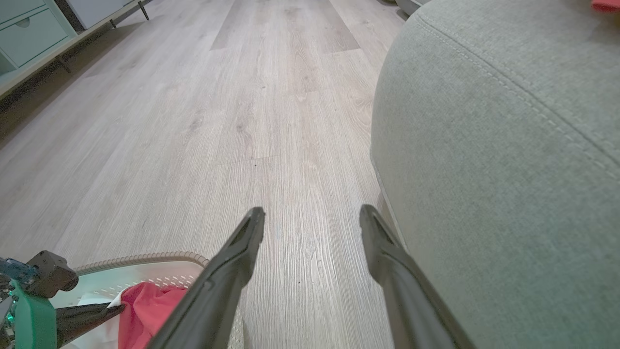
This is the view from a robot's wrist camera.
**So how far away from us is the pale wood-look floor at <217, 121> in this picture (millimetres)?**
821

**How far is the grey upholstered seat at <509, 169> from where the picture was taken (millimetres)?**
146

**I need to know: is the spot at <305, 62> over 2000 millimeters from the camera? Reply YES or NO.**
NO

**closest to cam between the spot at <120, 18> and the spot at <61, 164>?**
spot at <61, 164>

**Please tell me whether the spot at <532, 28> or the spot at <97, 225> is farther from the camera.**
spot at <97, 225>

**depth of the spot at <149, 248>
Use millimetres.**
520

**What's the distance from my viewpoint to the spot at <537, 315> (millimetres)?**
128

